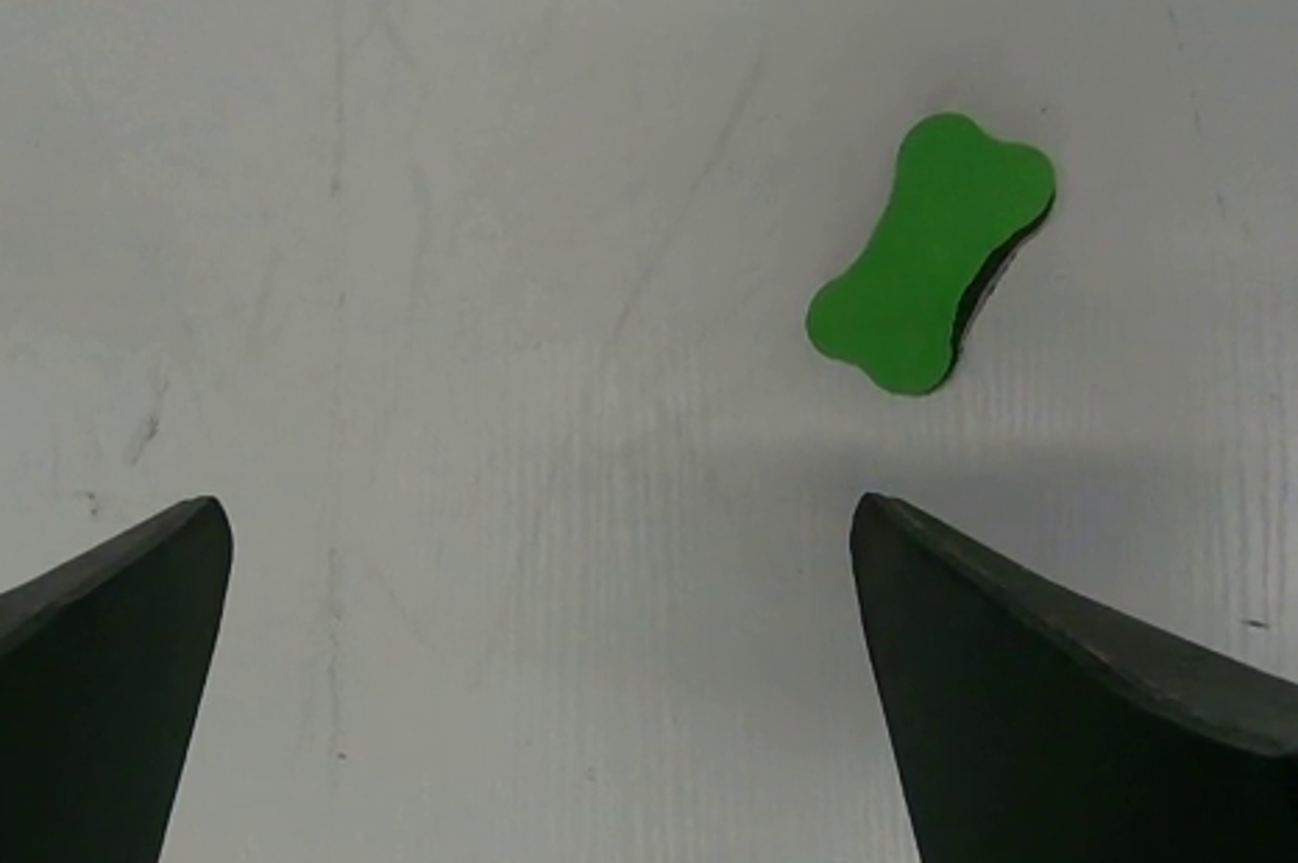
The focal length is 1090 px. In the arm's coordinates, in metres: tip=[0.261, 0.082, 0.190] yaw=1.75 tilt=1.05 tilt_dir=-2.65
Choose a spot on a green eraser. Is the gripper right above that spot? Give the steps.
Green eraser: pixel (973, 190)
Going straight down, the gripper lands at: (843, 510)
Error right in the picture ≈ 0.039 m
Error up in the picture ≈ 0.082 m
Picture right, in the arm's axes = (cos(yaw), sin(yaw)) = (cos(1.75), sin(1.75)) = (-0.178, 0.984)
Picture up, in the arm's axes = (-sin(yaw), cos(yaw)) = (-0.984, -0.178)
Move = error right × picture right + error up × picture up = 0.039 × (-0.178, 0.984) + 0.082 × (-0.984, -0.178) = (-0.088, 0.024) m
New position = tip + move = (0.261, 0.082) + (-0.088, 0.024) = (0.173, 0.106) m
Length of the move = √((-0.088)² + 0.024²) = 0.091 m
Lined up (within 0.02 m)? 0.091 ≥ 0.02, so no
